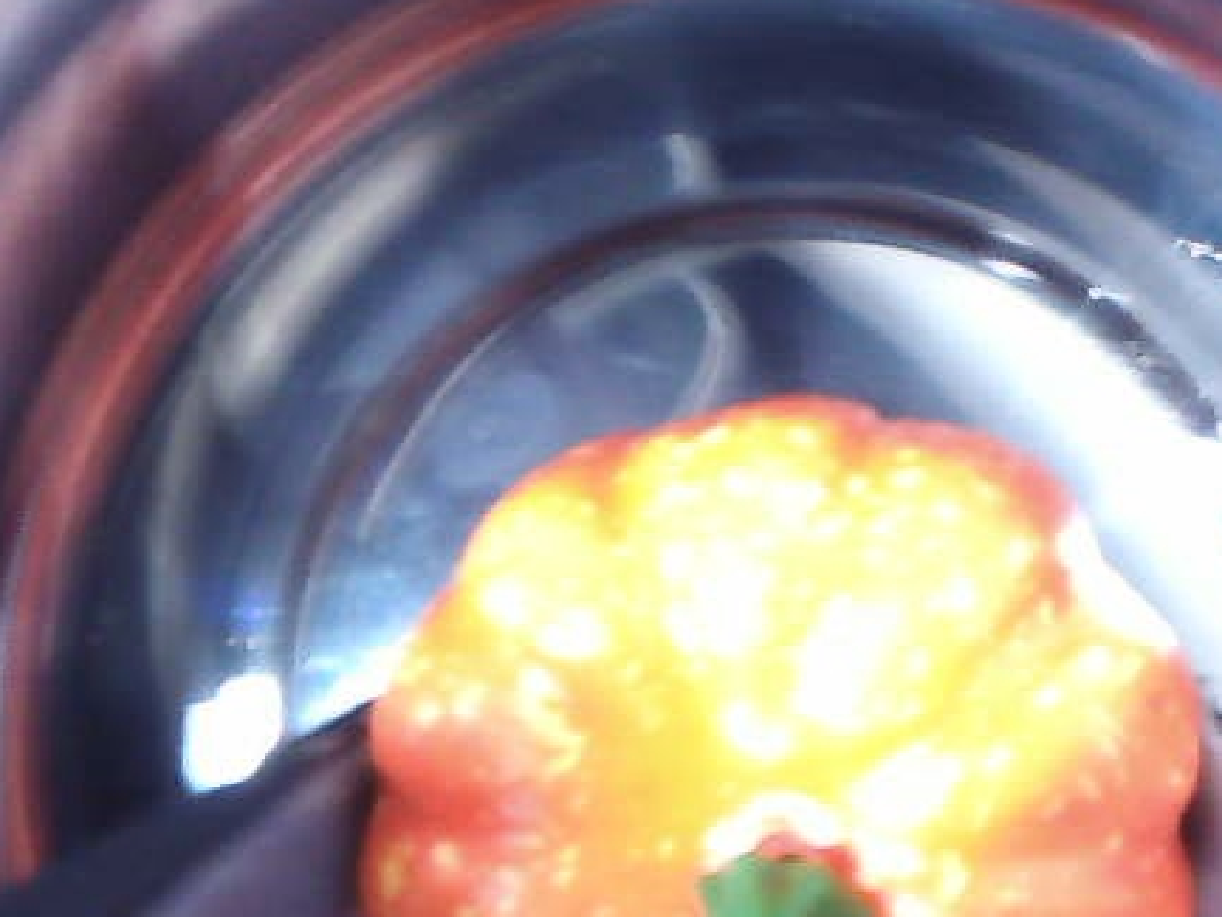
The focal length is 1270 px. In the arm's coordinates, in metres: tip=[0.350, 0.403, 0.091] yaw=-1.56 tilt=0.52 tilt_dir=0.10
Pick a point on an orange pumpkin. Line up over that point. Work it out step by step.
Orange pumpkin: at (794, 630)
Spot straight below the gripper: (783, 730)
Gap right in the picture ≈ 0.002 m
Gap up in the picture ≈ 0.010 m
Picture right, in the arm's axes = (cos(yaw), sin(yaw)) = (cos(-1.56), sin(-1.56)) = (0.011, -1.000)
Picture up, in the arm's axes = (-sin(yaw), cos(yaw)) = (1.000, 0.011)
Move = gap right · picture right + gap up · picture up = 0.002 · (0.011, -1.000) + 0.010 · (1.000, 0.011) = (0.010, -0.002) m
Target = tip + move = (0.350, 0.403) + (0.010, -0.002) = (0.360, 0.401) m
Length of the move = √(0.010² + (-0.002)²) = 0.010 m
Lined up before the move (within 0.02 m)? 0.010 < 0.02, so yes
